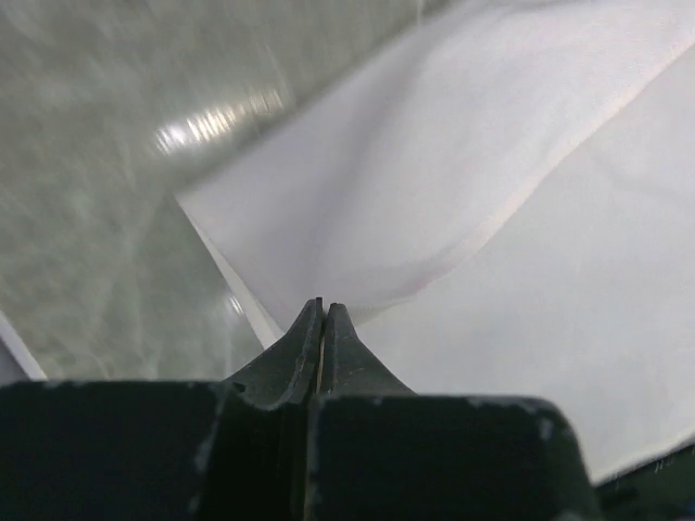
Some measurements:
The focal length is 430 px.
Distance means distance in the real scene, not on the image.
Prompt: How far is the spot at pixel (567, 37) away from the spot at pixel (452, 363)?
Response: Roughly 21.1 centimeters

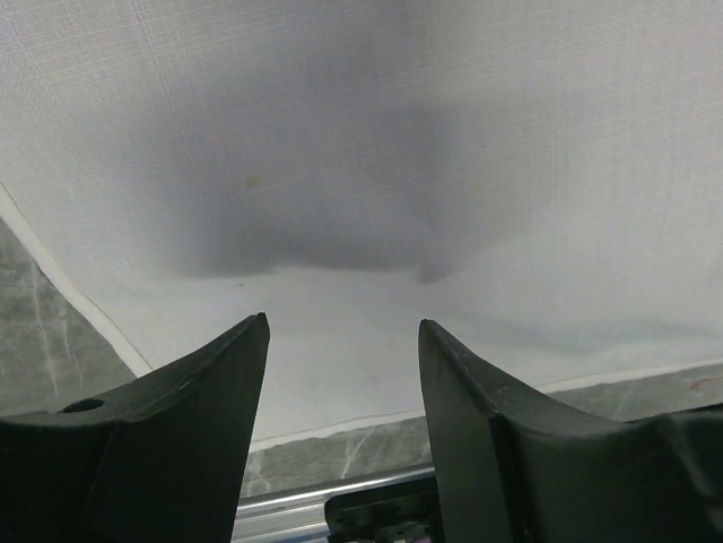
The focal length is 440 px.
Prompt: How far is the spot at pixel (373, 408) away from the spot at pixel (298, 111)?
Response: Roughly 16.8 centimeters

